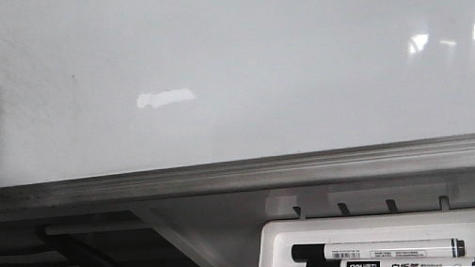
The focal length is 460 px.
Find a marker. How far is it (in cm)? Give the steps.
Position in the image: (428, 247)
Edge pixels: (291, 253), (464, 247)
Size in the image = √((464 − 291)² + (253 − 247)²) = 173 px
Real size ≈ 14.3 cm
Depth = focal length × real size / size in the image = 460 × 14.3 / 173 = 38.0 cm
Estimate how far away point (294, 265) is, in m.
0.415
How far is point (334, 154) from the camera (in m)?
0.261
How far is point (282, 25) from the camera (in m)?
0.248
